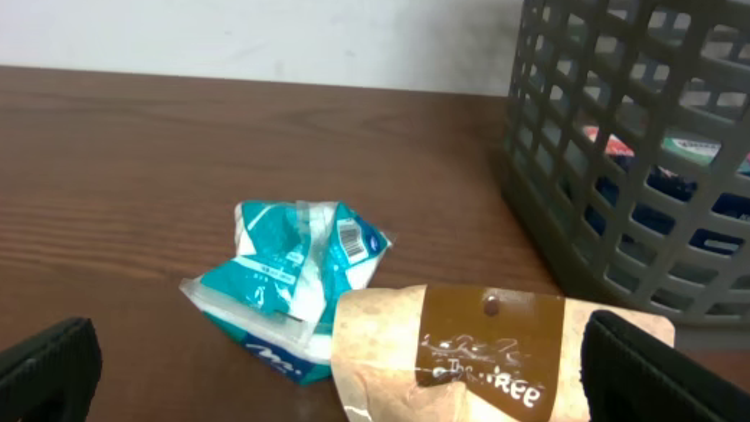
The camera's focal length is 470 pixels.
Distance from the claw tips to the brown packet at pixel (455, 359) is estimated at 0.157 m.
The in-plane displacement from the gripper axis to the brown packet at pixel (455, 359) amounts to 0.067 m to the right and 0.106 m down.
